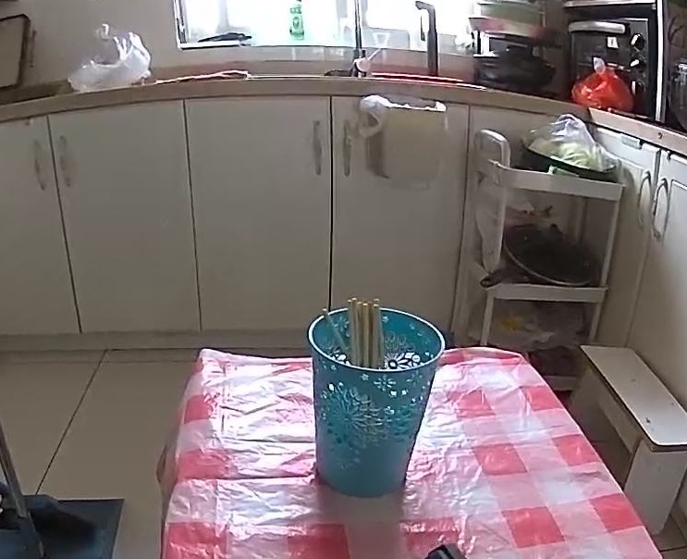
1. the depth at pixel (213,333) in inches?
64.3 inches
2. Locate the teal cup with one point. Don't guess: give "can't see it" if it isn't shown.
(374,403)
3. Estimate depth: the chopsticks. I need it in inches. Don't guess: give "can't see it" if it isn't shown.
23.4 inches
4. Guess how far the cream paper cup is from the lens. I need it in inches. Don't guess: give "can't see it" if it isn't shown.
can't see it
